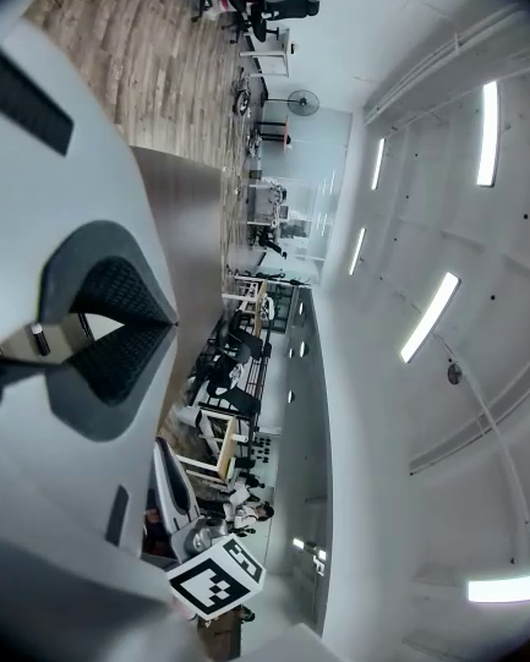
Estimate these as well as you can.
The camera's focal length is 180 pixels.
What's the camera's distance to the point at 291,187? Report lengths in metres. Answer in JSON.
{"answer_m": 3.93}
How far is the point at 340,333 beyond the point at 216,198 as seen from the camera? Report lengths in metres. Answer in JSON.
{"answer_m": 3.35}
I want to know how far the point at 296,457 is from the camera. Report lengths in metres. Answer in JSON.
{"answer_m": 4.80}
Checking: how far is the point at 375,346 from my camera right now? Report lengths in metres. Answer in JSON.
{"answer_m": 3.70}
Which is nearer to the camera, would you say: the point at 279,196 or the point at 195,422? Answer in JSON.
{"answer": "point at 195,422"}
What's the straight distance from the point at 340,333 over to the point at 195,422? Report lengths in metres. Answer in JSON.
{"answer_m": 3.42}
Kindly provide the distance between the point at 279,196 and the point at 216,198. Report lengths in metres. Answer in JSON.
{"answer_m": 3.64}
